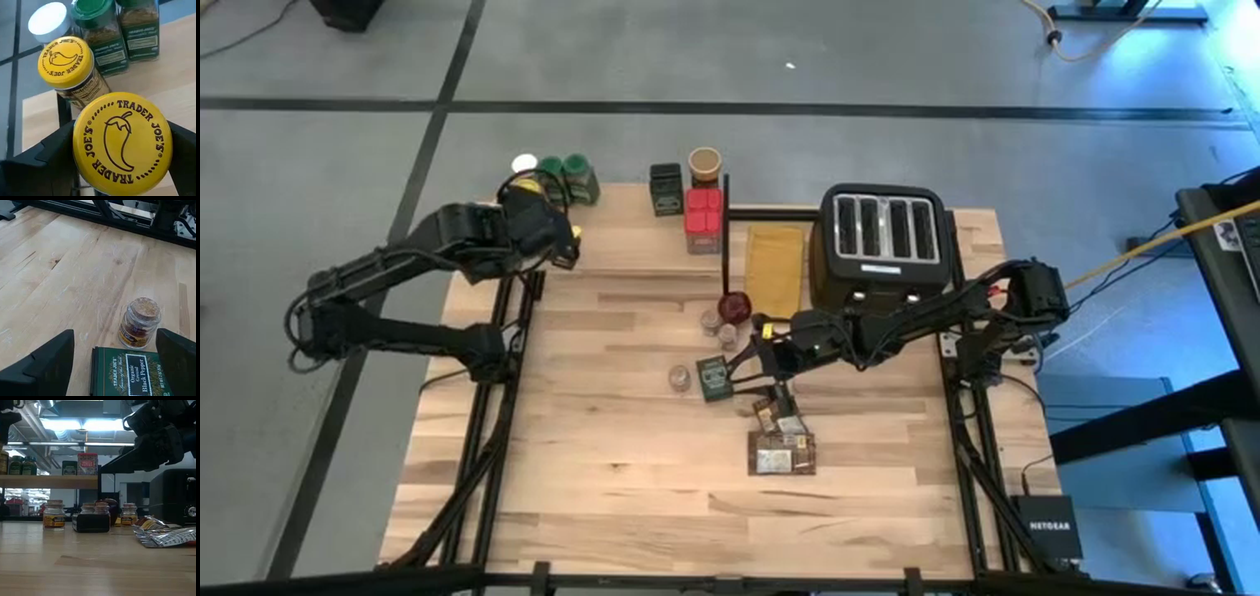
- Along the viewing direction, how far away is the dark green tin at [133, 380] (cm)? Round it. Spell it out.
- eighteen centimetres
- Give me the side offset to the dark green tin at [133, 380], measured from the fingertips. (in cm) Round it. Spell it out.
- right: two centimetres
- Self-check: in my camera frame, up or down to aim at the dark green tin at [133, 380]?
- down
